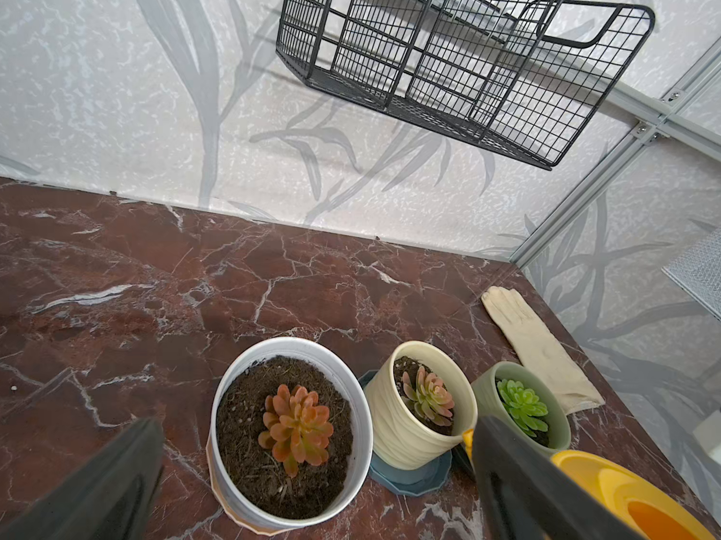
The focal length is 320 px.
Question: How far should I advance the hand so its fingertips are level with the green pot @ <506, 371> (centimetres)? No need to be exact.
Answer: 24 cm

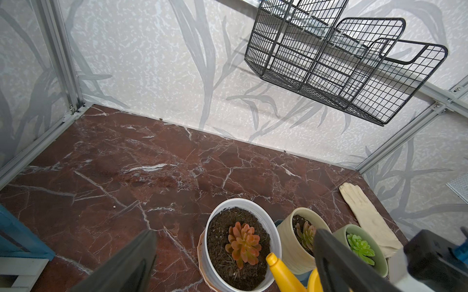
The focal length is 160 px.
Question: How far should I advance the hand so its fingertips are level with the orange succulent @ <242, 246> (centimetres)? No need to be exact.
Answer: 10 cm

